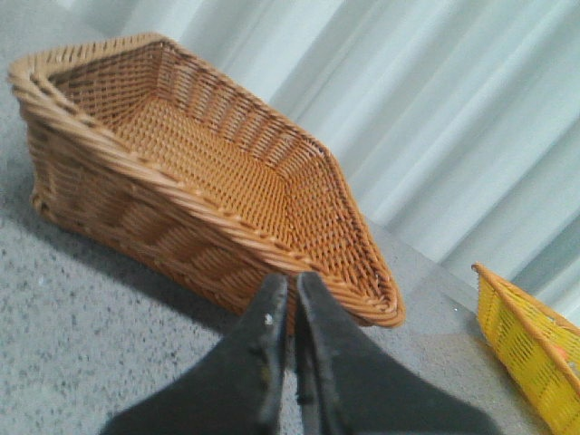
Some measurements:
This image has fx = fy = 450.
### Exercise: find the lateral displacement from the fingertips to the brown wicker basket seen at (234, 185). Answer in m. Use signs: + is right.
-0.047

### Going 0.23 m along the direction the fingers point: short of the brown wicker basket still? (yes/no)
Yes

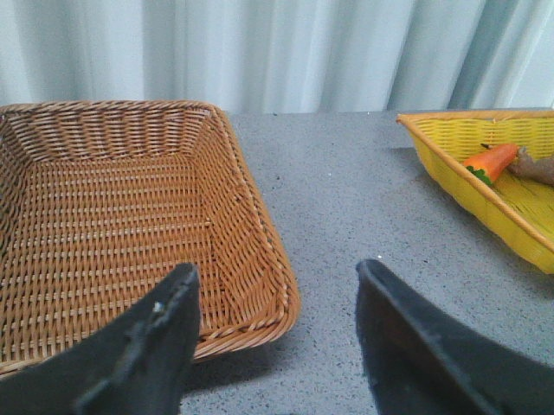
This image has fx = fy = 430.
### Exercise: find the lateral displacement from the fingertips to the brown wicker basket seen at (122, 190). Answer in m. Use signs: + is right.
-0.152

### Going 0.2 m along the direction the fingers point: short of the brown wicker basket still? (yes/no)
Yes

